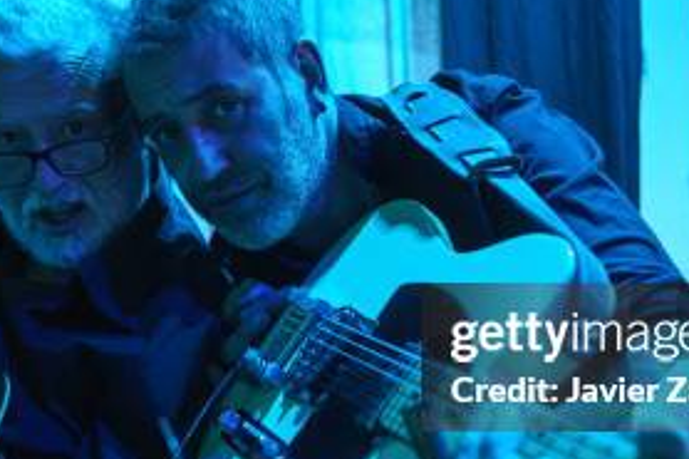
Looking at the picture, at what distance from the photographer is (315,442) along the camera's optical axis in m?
0.95

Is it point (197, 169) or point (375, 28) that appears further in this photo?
point (375, 28)

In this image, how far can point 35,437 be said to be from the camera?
1212 millimetres

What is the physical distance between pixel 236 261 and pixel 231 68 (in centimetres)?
27

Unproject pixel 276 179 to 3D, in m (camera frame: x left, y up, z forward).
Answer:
(0.07, 0.05, 1.10)

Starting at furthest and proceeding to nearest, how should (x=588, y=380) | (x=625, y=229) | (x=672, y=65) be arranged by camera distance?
(x=672, y=65) > (x=625, y=229) > (x=588, y=380)

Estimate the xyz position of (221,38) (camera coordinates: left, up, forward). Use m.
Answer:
(0.13, 0.21, 1.10)

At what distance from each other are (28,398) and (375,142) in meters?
0.53

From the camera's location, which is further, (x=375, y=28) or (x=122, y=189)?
(x=375, y=28)

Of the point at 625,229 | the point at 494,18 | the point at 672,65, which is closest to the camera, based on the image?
the point at 625,229

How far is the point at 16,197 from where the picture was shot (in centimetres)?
121

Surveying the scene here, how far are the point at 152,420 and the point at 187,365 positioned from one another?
0.07 meters

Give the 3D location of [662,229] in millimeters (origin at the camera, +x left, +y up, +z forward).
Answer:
(-822, 2, 2681)

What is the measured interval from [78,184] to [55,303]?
0.59 feet

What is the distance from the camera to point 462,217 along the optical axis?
3.45 feet

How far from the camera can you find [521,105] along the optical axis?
1.22 metres

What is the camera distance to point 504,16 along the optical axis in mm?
2193

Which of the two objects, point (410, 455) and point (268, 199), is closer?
point (410, 455)

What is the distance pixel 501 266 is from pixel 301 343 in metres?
0.22

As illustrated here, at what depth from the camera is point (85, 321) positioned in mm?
1263

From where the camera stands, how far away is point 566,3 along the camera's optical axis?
2198mm

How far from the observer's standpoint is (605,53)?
2.18 meters

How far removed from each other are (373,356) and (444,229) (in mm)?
163
